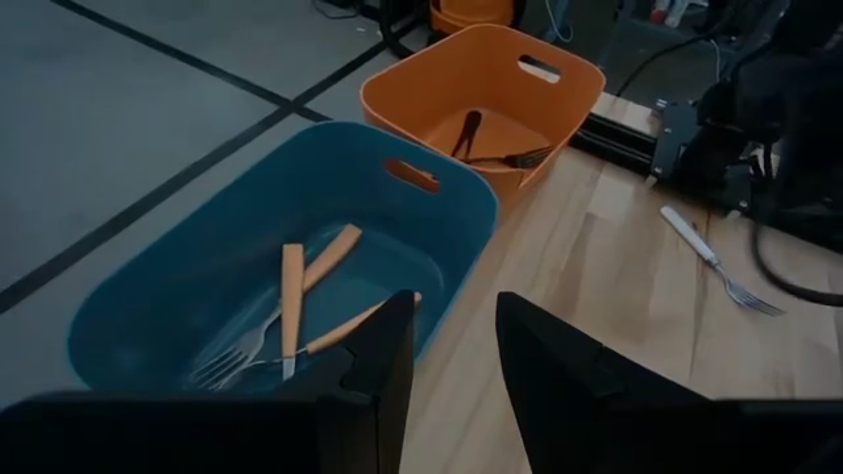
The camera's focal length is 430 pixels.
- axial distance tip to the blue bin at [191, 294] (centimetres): 18
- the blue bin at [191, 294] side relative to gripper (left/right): left
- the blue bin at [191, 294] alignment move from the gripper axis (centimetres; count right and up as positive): (-18, -9)
